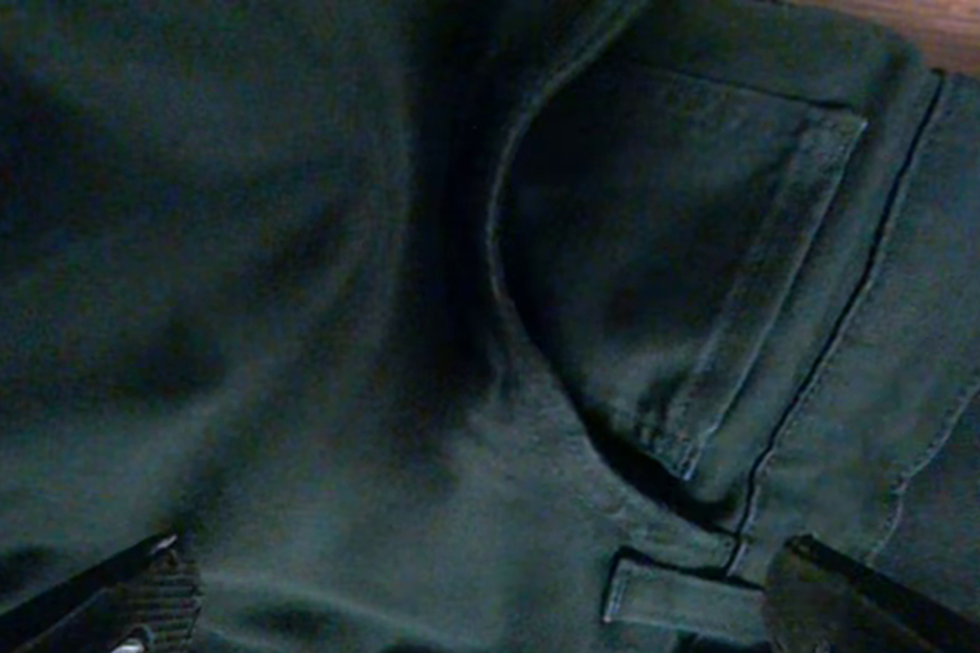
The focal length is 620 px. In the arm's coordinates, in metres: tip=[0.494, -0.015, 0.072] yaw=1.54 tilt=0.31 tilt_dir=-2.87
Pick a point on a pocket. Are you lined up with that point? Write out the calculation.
Pocket: at (676, 288)
Going straight down, the gripper lands at: (497, 473)
Error right in the image ≈ 0.036 m
Error up in the image ≈ 0.041 m
Image right, in the arm's axes = (cos(yaw), sin(yaw)) = (cos(1.54), sin(1.54)) = (0.031, 1.000)
Image up, in the arm's axes = (-sin(yaw), cos(yaw)) = (-1.000, 0.031)
Move = error right * image right + error up * image up = 0.036 * (0.031, 1.000) + 0.041 * (-1.000, 0.031) = (-0.040, 0.037) m
Target = tip + move = (0.494, -0.015) + (-0.040, 0.037) = (0.454, 0.022) m
Distance to move = sqrt((-0.040)^2 + 0.037^2) = 0.054 m
Lined up (within 0.02 m)? 0.054 >= 0.02, so no
